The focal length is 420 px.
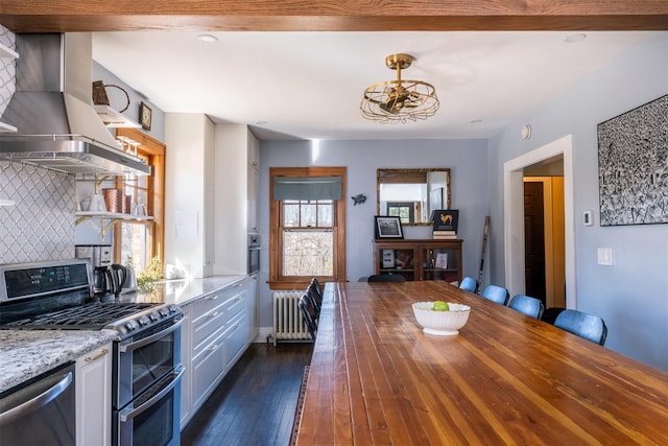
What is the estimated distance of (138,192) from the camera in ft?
12.4

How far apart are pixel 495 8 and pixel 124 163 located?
1.98 metres

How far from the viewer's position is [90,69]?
2400 millimetres

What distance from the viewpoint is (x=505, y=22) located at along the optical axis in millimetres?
1910

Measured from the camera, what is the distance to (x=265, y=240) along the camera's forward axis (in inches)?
205

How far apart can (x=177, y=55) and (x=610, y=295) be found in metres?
3.39

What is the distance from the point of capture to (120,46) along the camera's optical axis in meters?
2.63

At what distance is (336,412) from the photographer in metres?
1.07

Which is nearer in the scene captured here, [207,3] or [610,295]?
[207,3]

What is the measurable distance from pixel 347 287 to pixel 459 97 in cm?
193

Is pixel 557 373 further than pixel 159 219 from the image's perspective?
No

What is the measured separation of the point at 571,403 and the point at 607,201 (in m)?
2.27

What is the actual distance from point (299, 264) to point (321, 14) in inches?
146

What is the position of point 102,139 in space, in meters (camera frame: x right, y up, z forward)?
(-1.20, 0.43, 2.16)

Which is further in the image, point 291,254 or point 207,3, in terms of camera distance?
point 291,254

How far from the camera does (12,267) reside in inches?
72.4

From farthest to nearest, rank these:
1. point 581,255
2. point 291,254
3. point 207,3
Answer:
point 291,254 → point 581,255 → point 207,3

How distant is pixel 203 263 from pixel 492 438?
3.61m

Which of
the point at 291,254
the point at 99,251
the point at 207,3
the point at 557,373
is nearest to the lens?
the point at 557,373

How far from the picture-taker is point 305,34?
2473mm

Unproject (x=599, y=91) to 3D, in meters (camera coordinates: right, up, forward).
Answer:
(1.91, 0.95, 3.00)

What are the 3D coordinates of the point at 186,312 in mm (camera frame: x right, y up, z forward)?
(-959, -583, 2707)

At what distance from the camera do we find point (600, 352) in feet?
5.22
